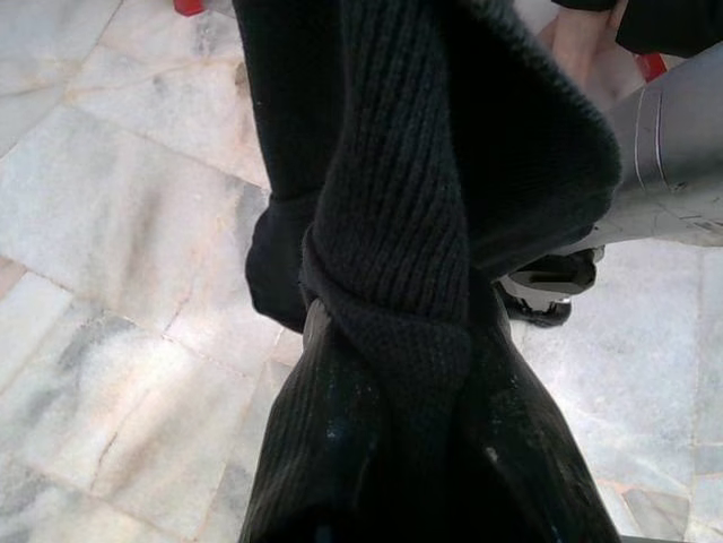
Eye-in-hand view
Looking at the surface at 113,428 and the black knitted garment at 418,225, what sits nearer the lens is the black knitted garment at 418,225.
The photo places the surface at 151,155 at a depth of 87.3cm.
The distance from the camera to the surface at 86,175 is 87.3cm.
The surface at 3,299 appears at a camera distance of 82.6cm.
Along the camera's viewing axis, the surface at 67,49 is 94.0cm out.
